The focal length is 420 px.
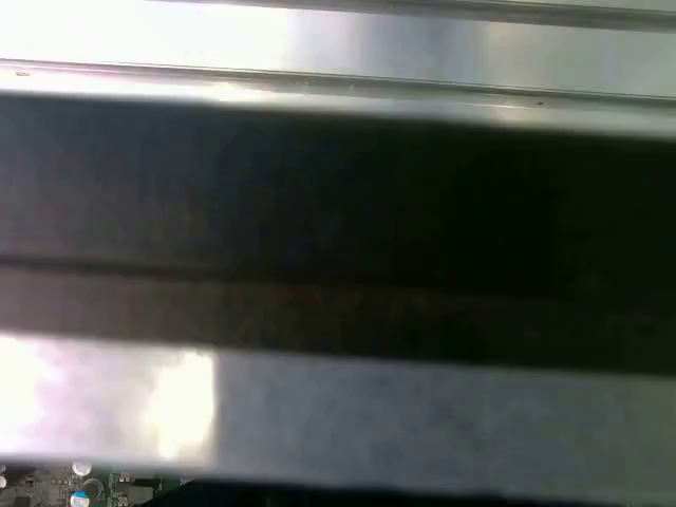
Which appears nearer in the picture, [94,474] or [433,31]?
[94,474]

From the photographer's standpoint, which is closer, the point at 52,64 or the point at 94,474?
the point at 94,474

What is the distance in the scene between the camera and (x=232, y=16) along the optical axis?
0.197m

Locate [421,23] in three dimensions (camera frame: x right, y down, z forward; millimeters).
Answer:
(40, -112, 197)

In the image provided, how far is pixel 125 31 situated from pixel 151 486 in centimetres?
20.5

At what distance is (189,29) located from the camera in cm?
19.6

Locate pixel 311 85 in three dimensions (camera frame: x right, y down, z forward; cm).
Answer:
(-1.3, -8.4, 20.2)

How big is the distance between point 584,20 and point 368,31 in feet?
0.337

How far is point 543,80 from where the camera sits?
0.646 feet

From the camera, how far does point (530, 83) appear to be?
197mm

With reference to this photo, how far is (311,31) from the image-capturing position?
0.197 m

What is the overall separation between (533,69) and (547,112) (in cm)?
2.2

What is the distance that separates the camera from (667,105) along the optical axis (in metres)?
0.200

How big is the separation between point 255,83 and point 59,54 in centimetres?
9.2

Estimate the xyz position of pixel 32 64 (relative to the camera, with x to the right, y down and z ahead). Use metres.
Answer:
(-0.148, -0.094, 0.200)

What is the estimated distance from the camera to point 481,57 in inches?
7.76

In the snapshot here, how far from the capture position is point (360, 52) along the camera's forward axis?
0.197 m

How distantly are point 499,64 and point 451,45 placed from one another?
0.024m

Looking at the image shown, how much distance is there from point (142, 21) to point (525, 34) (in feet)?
0.598

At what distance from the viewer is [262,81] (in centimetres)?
20.2
